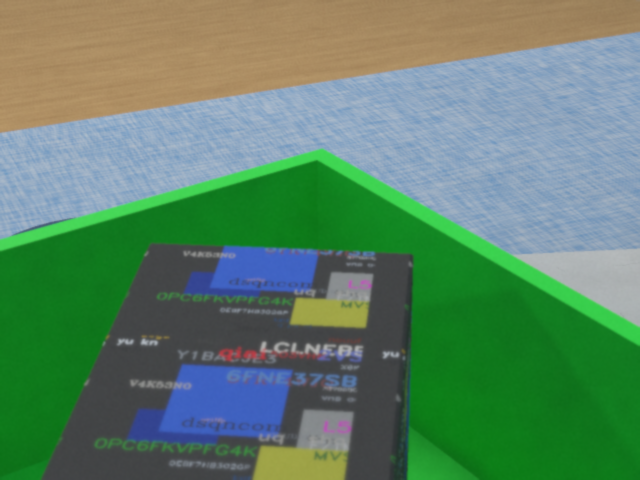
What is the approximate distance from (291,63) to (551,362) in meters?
2.180

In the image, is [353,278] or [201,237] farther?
[201,237]

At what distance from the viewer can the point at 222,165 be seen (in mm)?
609

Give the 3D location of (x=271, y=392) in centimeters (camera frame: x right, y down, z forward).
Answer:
(-1.0, 3.0, 27.1)

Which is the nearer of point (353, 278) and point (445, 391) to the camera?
point (353, 278)

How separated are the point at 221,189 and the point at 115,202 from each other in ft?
0.590

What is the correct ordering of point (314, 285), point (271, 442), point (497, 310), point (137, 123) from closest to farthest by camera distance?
point (271, 442) < point (314, 285) < point (497, 310) < point (137, 123)

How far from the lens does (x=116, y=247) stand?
15.42 inches

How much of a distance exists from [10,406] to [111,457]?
14.8cm

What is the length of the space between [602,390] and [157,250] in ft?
0.379

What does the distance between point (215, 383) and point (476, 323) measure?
0.398ft

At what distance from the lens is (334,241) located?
1.402ft

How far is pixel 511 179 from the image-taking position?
1.948ft

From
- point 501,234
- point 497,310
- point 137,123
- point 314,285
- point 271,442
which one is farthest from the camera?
point 137,123

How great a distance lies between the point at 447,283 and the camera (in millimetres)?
383

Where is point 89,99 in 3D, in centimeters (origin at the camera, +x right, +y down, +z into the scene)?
(-39.7, -24.2, 234.7)

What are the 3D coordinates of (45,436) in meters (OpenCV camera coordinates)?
(-0.081, 0.058, 0.402)

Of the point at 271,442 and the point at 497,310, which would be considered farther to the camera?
the point at 497,310

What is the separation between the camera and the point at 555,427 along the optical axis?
35.9cm

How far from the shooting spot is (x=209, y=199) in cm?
40.4

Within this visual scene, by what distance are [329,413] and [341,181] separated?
0.159 meters

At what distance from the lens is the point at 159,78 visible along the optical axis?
2436 millimetres

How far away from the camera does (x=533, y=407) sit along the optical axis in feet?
1.197
